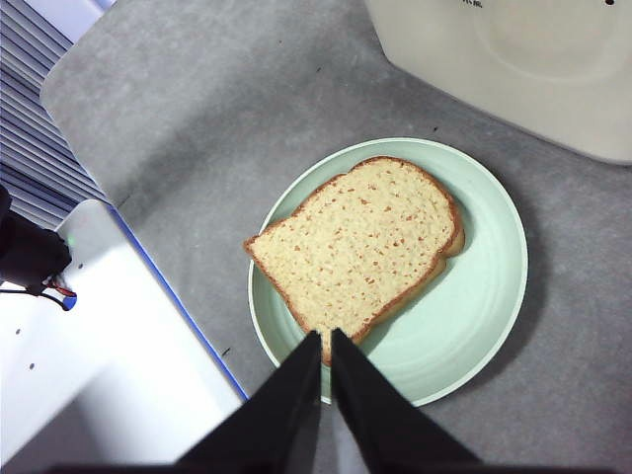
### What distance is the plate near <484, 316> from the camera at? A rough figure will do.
Its depth is about 11 inches.

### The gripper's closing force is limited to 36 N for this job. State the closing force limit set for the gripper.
The gripper's closing force limit is 36 N.

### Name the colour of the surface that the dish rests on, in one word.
Grey

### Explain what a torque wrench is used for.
A torque wrench is used to tighten a bolt or nut to a specific torque.

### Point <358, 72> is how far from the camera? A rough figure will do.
Somewhere near 17 inches.

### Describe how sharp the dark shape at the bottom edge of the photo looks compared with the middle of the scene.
The dark shape at the bottom edge is blurry, while the middle of the scene is in focus.

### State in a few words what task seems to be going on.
Handling a slice of bread

